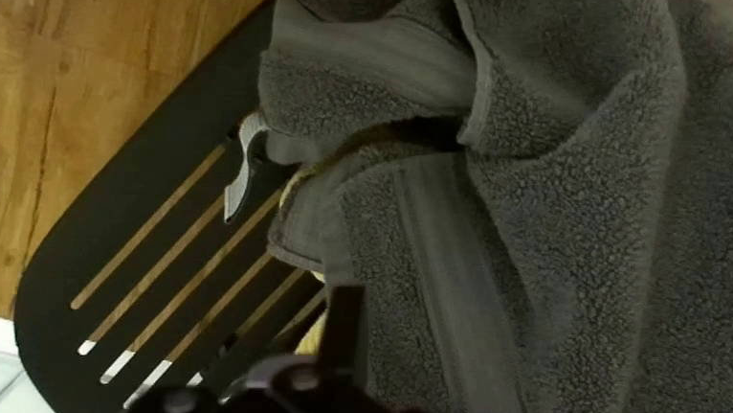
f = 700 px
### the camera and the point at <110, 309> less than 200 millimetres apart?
No

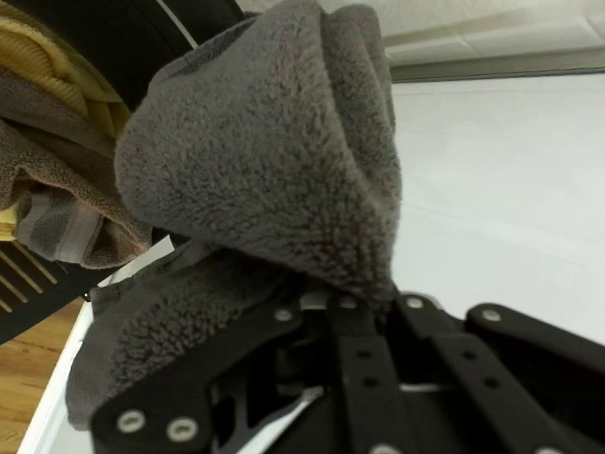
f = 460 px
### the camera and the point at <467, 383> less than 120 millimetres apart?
Yes

